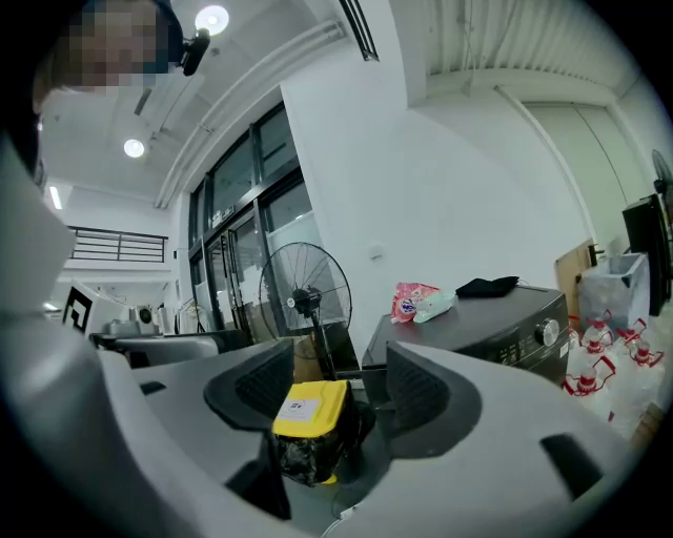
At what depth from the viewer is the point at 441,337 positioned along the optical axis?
363 millimetres

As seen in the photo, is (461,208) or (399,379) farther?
(461,208)

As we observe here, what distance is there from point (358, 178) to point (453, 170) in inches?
30.22

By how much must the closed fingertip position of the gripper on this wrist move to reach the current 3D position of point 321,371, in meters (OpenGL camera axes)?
(-0.158, -1.016, -1.312)

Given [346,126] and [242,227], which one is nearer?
[346,126]

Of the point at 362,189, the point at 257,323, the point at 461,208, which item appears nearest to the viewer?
the point at 461,208

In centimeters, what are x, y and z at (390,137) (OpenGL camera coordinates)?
(45.8, 111.1, -111.4)

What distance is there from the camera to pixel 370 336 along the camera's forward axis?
1.150m

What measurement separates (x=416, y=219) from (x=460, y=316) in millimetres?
820

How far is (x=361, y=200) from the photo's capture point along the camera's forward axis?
1214mm

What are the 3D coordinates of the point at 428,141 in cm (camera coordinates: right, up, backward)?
(74.8, 102.3, -100.1)

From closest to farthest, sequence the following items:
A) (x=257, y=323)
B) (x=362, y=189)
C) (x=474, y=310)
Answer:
1. (x=474, y=310)
2. (x=362, y=189)
3. (x=257, y=323)

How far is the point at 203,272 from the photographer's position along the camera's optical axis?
106.06 inches

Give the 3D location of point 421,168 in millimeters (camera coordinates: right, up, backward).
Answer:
(647, 751, -1035)

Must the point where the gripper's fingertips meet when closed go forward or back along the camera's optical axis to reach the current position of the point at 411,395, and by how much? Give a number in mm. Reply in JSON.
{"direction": "back", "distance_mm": 41}

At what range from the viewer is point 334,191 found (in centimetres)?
130.4

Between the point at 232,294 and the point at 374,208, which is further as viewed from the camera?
the point at 232,294

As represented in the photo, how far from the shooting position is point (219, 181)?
275.6 centimetres

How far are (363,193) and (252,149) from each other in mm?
2468

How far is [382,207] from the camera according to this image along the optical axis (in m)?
1.151

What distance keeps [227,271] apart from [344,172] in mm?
2226

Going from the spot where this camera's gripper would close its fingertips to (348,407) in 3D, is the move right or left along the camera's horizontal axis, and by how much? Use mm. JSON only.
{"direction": "right", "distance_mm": 63}

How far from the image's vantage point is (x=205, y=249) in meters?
2.528

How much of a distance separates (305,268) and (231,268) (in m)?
1.568

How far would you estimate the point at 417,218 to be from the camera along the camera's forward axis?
1.053 metres

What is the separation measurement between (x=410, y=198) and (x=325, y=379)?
5.994ft

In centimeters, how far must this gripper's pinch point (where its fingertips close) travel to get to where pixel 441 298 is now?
57.5
